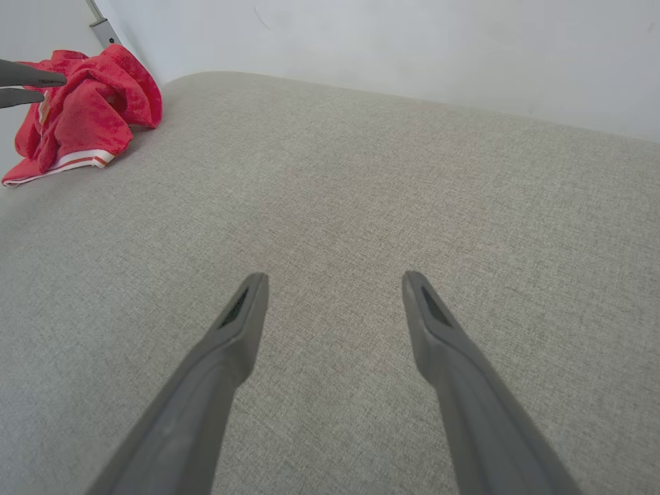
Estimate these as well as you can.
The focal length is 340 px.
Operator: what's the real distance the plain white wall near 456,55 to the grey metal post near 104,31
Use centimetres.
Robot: 82.8cm.
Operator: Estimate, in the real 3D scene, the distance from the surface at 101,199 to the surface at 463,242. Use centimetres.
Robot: 28.9cm.
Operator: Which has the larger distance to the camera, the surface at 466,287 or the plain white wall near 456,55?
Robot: The plain white wall near 456,55.
